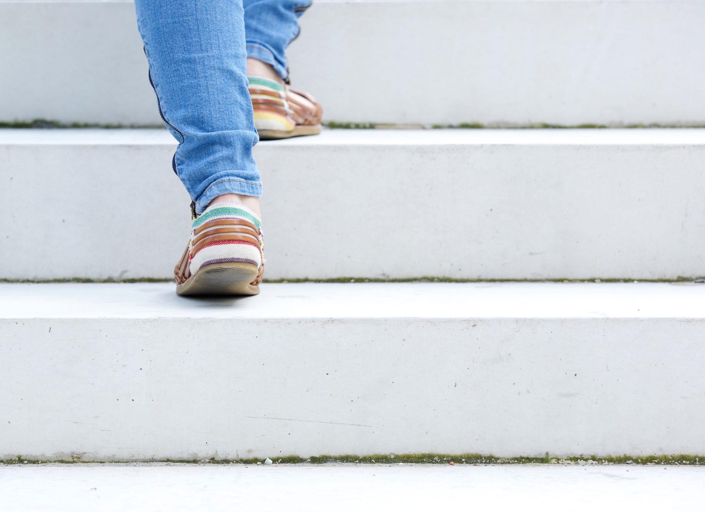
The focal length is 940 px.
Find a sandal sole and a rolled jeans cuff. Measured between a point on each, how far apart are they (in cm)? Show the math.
Sandal sole: pixel (221, 280), depth ~ 108.8 cm
Rolled jeans cuff: pixel (227, 189), depth ~ 106.3 cm
Offset across the image ~ 10.3 cm
Depth offset = 108.8 - 106.3 = 2.5 cm
Total distance = sqrt(offset across the image**2 + depth offset**2) = sqrt(10.3**2 + 2.5**2) = 10.6 cm
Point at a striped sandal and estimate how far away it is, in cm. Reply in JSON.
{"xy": [223, 253], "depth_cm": 104.5}
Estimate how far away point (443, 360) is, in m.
1.05
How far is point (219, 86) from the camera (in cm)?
103.9
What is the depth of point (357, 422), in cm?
104.6
